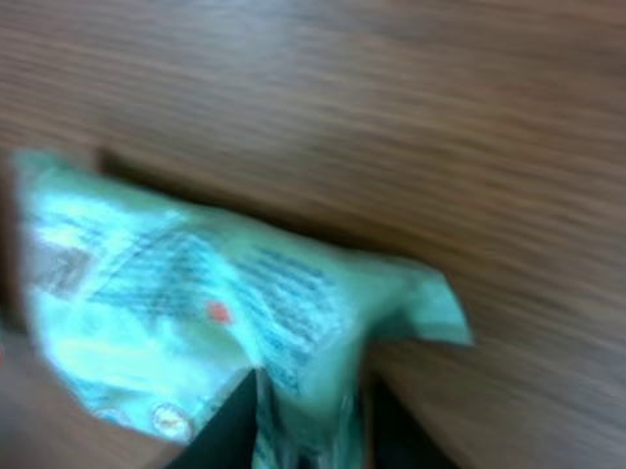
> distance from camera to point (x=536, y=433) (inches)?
4.1 inches
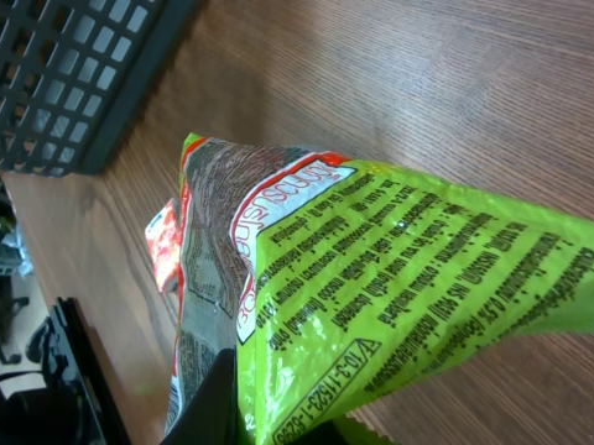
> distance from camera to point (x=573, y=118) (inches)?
8.9 inches
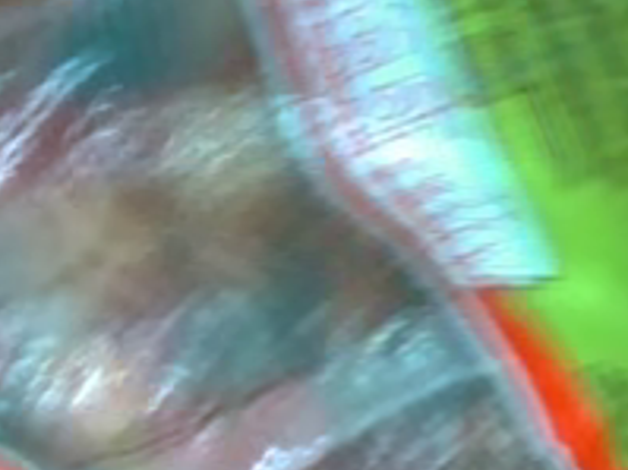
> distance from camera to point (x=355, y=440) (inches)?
5.4 inches
